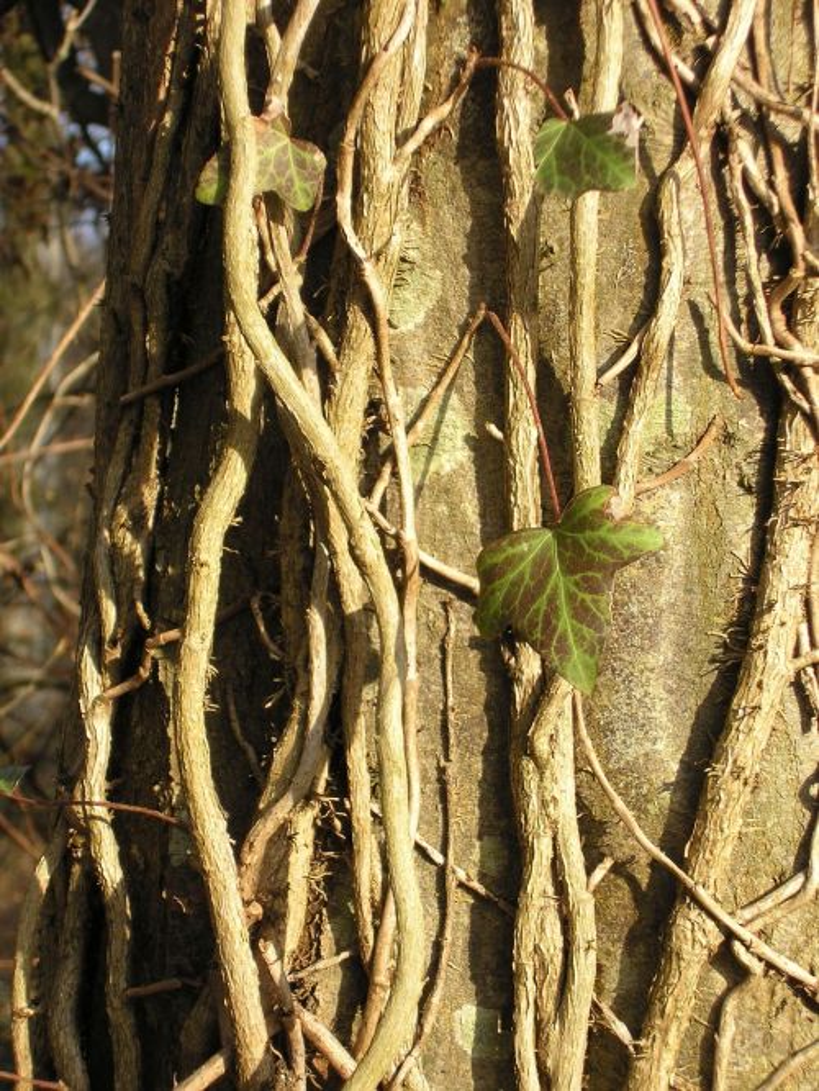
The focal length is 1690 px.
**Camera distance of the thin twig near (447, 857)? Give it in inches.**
18.9 in

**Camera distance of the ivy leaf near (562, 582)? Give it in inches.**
17.9 in

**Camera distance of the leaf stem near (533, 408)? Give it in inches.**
18.6 in

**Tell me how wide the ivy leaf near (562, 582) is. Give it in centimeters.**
4.7 cm

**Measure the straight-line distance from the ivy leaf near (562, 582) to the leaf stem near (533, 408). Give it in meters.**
0.052 m

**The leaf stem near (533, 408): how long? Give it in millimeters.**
60 mm

